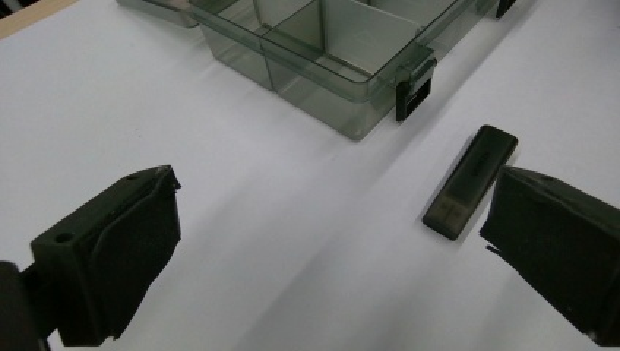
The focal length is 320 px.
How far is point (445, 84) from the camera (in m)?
0.18
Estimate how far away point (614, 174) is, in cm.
14.4
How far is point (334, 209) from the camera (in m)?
0.15
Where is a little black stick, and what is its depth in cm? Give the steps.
Pixel: (470, 180)
Opposite edges: (453, 170), (486, 191)
Size in the image = √((486 − 453)² + (191 − 170)²) = 39 px
Physical size ≈ 1.6 cm
Depth = focal length × physical size ÷ size in the image = 320 × 1.6 ÷ 39 = 13.1 cm
